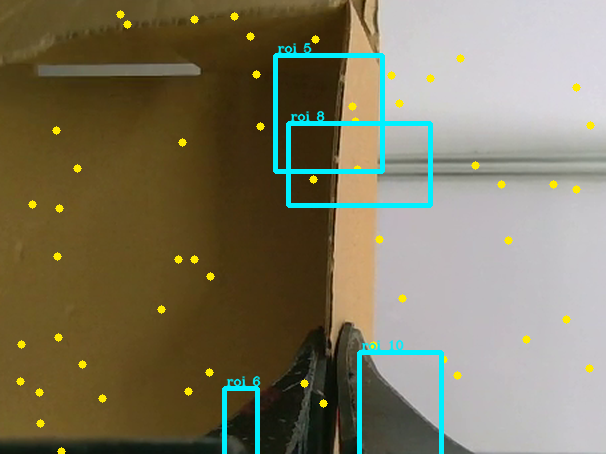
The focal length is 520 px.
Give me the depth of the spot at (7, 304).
199 millimeters
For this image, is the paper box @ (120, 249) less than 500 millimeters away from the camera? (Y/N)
Y
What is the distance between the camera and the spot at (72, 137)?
197 millimeters
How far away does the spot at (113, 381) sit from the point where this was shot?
192 millimeters
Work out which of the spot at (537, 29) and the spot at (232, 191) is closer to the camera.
The spot at (232, 191)
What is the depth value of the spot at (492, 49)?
620 millimeters
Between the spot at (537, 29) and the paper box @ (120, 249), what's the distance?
558 millimeters
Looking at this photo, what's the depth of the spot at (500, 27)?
592 millimeters
